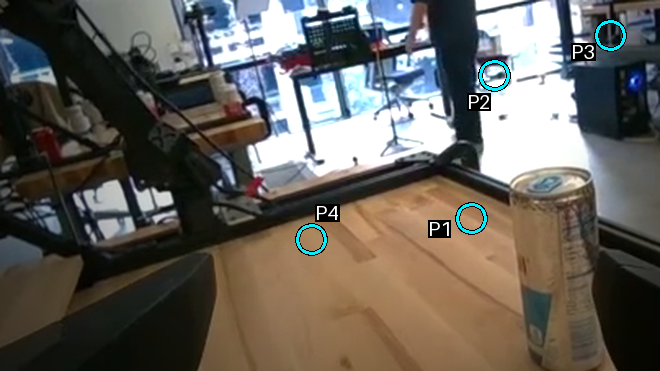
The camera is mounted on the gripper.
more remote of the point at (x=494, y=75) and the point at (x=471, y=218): the point at (x=494, y=75)
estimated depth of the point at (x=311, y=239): 697 mm
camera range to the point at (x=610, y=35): 3504 mm
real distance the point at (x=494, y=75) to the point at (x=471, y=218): 4207 mm
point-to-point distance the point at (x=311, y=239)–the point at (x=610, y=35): 3584 mm
